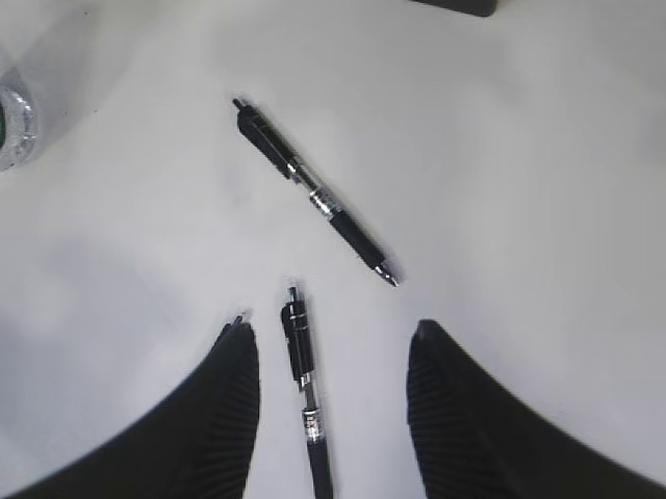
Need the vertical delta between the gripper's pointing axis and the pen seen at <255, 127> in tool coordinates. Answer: up by 0.3 cm
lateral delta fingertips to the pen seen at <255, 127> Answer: left by 4.0 cm
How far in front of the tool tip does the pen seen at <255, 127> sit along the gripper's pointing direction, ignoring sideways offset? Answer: ~20.3 cm
